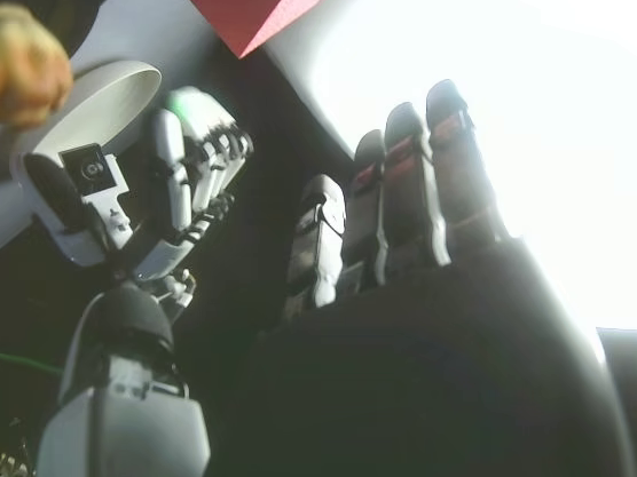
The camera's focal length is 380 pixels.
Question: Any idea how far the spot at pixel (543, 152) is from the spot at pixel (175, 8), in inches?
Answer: My estimate is 20.0 in.

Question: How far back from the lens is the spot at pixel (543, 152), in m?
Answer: Somewhere near 0.535 m.

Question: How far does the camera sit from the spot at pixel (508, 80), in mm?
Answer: Estimated at 505 mm.

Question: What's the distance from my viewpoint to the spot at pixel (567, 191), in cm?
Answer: The spot at pixel (567, 191) sits about 54.8 cm away.

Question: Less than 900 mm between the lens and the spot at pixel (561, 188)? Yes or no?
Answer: yes

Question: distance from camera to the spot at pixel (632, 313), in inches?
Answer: Around 23.8 in.

